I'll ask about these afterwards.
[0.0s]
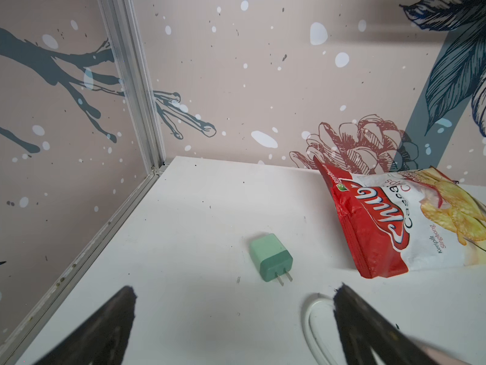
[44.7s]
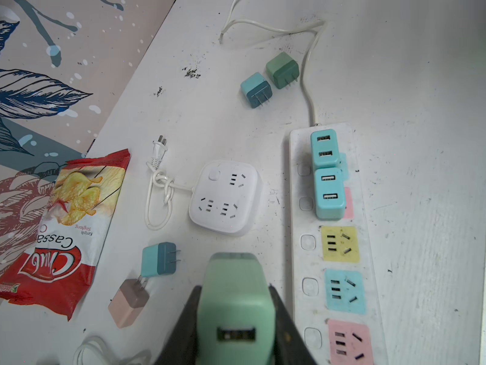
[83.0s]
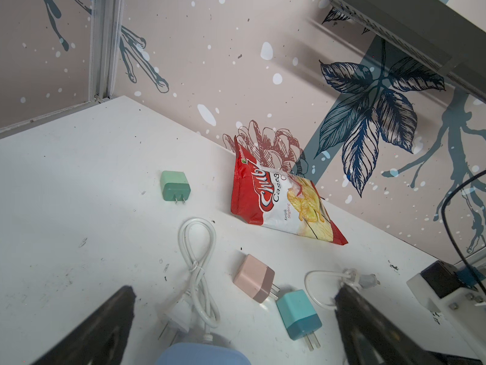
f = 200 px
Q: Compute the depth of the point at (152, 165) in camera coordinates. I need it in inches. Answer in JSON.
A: {"answer_in": 14.8}
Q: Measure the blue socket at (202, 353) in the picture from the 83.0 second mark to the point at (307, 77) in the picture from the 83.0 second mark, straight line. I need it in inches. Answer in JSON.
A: {"answer_in": 20.5}
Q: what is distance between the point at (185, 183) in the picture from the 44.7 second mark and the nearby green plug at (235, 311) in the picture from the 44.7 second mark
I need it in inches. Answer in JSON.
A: {"answer_in": 12.3}
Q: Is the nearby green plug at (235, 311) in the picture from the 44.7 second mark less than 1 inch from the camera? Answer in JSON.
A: {"answer": false}
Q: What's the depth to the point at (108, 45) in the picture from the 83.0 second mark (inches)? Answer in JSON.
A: {"answer_in": 18.3}
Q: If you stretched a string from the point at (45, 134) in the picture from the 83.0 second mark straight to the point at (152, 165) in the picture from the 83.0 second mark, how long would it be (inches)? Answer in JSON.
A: {"answer_in": 6.6}
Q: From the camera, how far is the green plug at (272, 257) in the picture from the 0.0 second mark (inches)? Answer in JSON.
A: {"answer_in": 10.2}
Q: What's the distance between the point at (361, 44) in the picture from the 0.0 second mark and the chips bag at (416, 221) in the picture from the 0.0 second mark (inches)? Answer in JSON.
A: {"answer_in": 11.1}
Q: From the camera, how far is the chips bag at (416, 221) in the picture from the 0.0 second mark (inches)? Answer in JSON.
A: {"answer_in": 11.7}
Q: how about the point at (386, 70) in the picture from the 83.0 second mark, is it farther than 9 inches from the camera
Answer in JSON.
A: {"answer": true}
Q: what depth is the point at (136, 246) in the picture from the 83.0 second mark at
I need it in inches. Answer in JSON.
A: {"answer_in": 10.2}
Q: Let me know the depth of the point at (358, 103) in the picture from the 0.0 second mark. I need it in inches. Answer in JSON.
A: {"answer_in": 16.1}
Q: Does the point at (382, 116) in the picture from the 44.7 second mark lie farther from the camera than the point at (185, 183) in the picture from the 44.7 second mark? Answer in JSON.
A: {"answer": false}
